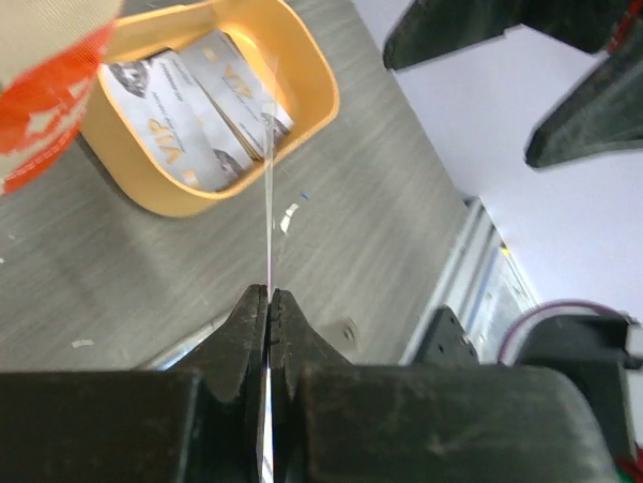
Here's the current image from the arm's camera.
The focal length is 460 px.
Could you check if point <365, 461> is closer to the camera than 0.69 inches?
Nope.
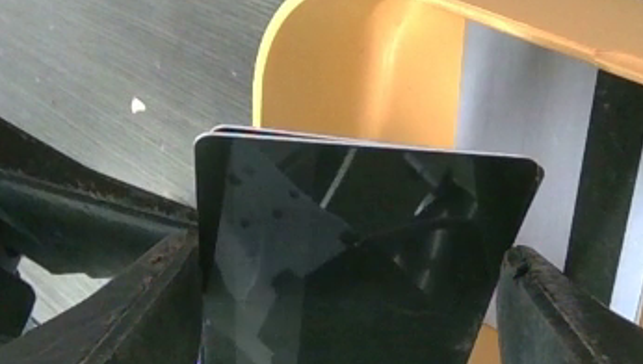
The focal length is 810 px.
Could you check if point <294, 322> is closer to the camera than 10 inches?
Yep.
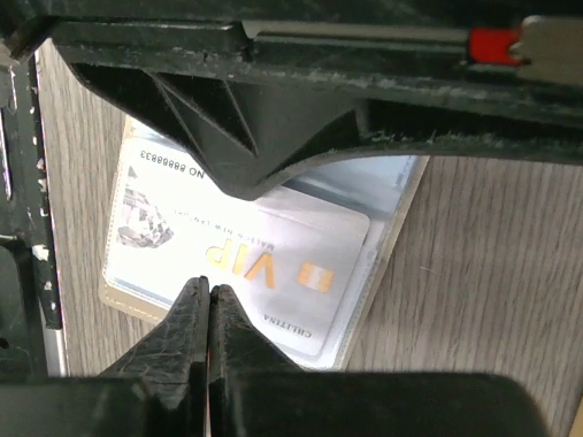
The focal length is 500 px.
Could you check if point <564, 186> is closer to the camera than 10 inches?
Yep.
